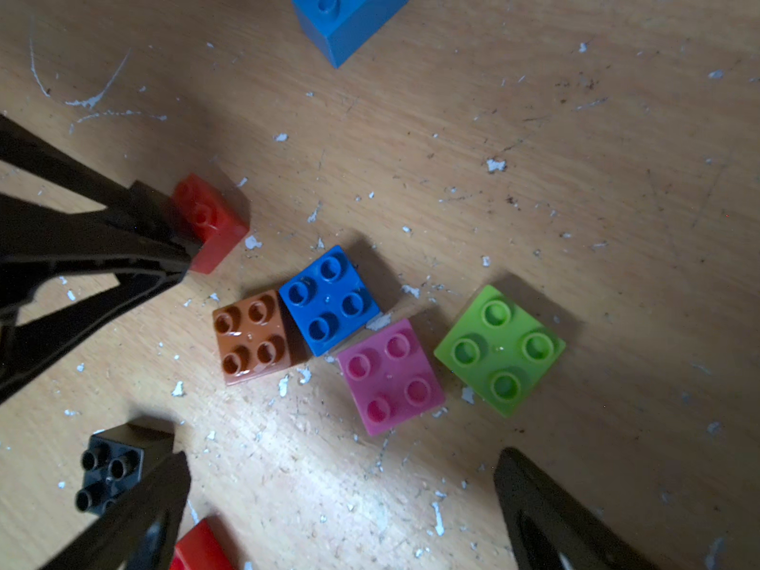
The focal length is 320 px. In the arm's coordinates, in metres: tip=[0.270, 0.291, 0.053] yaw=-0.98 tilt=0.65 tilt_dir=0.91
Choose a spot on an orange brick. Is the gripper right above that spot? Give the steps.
Orange brick: at (251, 339)
Spot straight below the gripper: (360, 427)
Gap right in the picture ≈ -0.042 m
Gap up in the picture ≈ 0.034 m
Picture right, in the arm's axes = (cos(yaw), sin(yaw)) = (cos(-0.98), sin(-0.98)) = (0.557, -0.830)
Picture up, in the arm's axes = (-sin(yaw), cos(yaw)) = (0.830, 0.557)
Move = gap right × picture right + gap up × picture up = -0.042 × (0.557, -0.830) + 0.034 × (0.830, 0.557) = (0.005, 0.054) m
Target = tip + move = (0.270, 0.291) + (0.005, 0.054) = (0.275, 0.345) m
Length of the move = √(0.005² + 0.054²) = 0.054 m
Lined up (within 0.02 m)? 0.054 ≥ 0.02, so no
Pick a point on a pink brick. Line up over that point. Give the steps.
Pink brick: at (391, 375)
Spot straight below the gripper: (360, 427)
Gap right in the picture ≈ 0.015 m
Gap up in the picture ≈ 0.022 m
Picture right, in the arm's axes = (cos(yaw), sin(yaw)) = (cos(-0.98), sin(-0.98)) = (0.557, -0.830)
Picture up, in the arm's axes = (-sin(yaw), cos(yaw)) = (0.830, 0.557)
Move = gap right × picture right + gap up × picture up = 0.015 × (0.557, -0.830) + 0.022 × (0.830, 0.557) = (0.027, 0.000) m
Target = tip + move = (0.270, 0.291) + (0.027, 0.000) = (0.297, 0.291) m
Length of the move = √(0.027² + 0.000²) = 0.027 m
Lined up to begin with (within 0.02 m)? 0.027 ≥ 0.02, so no
